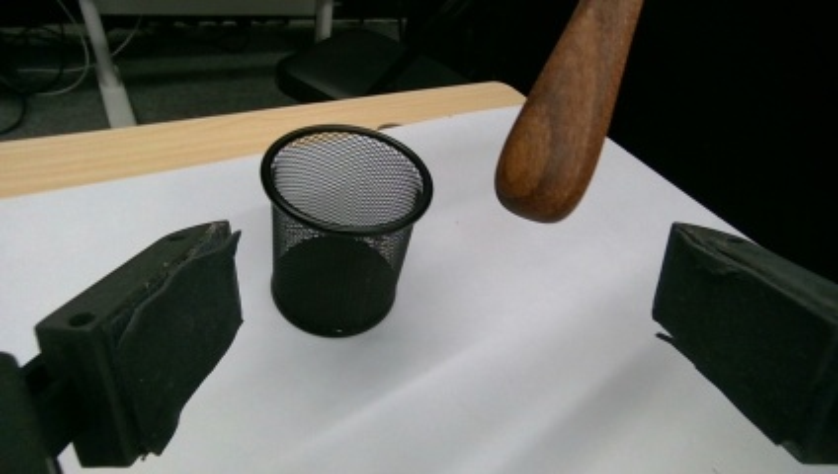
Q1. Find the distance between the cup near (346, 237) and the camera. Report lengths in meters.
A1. 0.20 m

